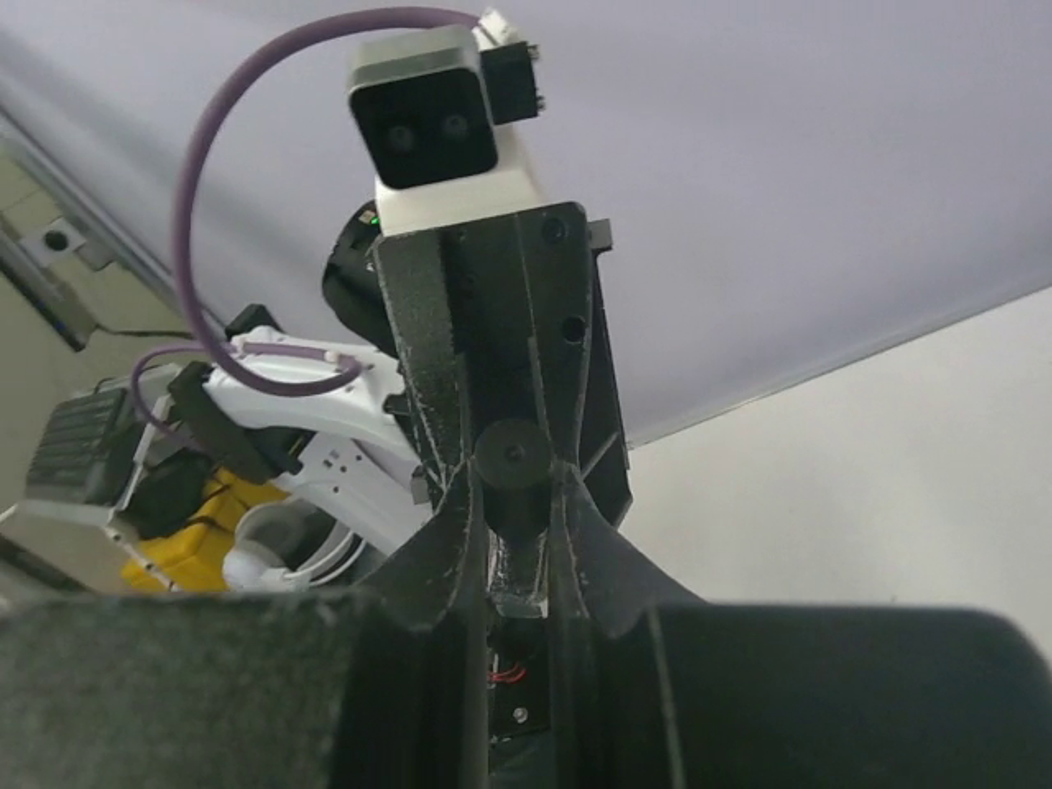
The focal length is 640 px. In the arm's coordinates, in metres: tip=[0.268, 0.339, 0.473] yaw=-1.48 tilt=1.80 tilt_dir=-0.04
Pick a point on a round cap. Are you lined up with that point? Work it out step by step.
Round cap: at (513, 454)
Going straight down, the gripper lands: below the picture
Offset right in the picture ~ 0.008 m
Offset up in the picture ~ -0.014 m, ignoring height (the point only appears above the landing spot because of the viewpoint)
Picture right, in the arm's axes = (cos(yaw), sin(yaw)) = (cos(-1.48), sin(-1.48)) = (0.091, -0.996)
Picture up, in the arm's axes = (-sin(yaw), cos(yaw)) = (0.996, 0.091)
Move = offset right * picture right + offset up * picture up = 0.008 * (0.091, -0.996) + (-0.014) * (0.996, 0.091) = (-0.013, -0.009) m
Goal = tip + move = (0.268, 0.339) + (-0.013, -0.009) = (0.255, 0.330) m
Length of the move = sqrt((-0.013)**2 + (-0.009)**2) = 0.016 m
Lined up (within 0.02 m)? 0.016 < 0.02, so yes
